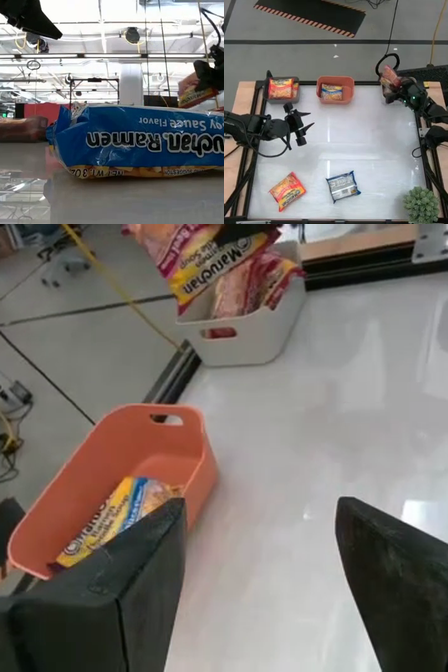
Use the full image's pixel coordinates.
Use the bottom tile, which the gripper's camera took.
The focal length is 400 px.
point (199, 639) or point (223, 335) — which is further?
point (223, 335)

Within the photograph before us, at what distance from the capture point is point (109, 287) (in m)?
3.64

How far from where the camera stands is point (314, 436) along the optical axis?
1.398ft

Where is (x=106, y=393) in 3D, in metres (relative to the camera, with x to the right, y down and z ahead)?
(-0.695, -0.320, 2.393)

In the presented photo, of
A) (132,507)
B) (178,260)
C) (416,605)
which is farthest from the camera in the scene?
(178,260)

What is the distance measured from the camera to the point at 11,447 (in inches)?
92.69

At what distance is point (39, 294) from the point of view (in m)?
4.31

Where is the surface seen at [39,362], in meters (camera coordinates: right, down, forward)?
(-1.406, -0.648, 3.077)

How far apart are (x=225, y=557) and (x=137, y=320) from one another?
2.83 meters

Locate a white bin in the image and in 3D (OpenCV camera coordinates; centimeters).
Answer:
[245,321], at (2.7, -15.6, 50.0)

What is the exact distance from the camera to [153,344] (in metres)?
2.58

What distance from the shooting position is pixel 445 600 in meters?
0.06

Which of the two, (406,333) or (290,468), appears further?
(406,333)

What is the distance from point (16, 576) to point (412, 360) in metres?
1.73

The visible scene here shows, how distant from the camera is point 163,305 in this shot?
2.89 meters

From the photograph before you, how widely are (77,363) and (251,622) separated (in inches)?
109.77

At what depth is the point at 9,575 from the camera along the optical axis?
5.487ft

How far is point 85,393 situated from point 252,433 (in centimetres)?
223.3
